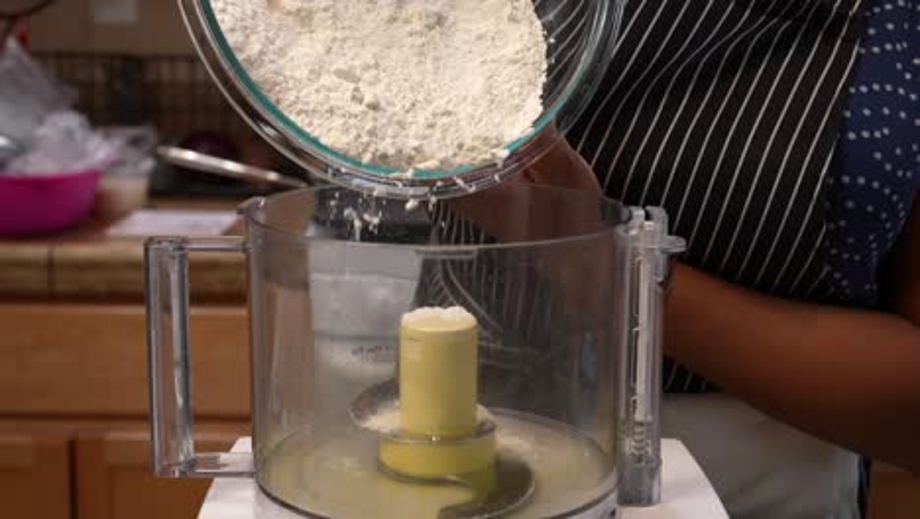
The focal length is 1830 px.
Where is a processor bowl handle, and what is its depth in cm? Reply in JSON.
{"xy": [179, 362], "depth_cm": 87.9}
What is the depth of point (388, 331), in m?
0.870
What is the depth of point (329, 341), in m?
0.881
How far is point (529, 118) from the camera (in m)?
0.840
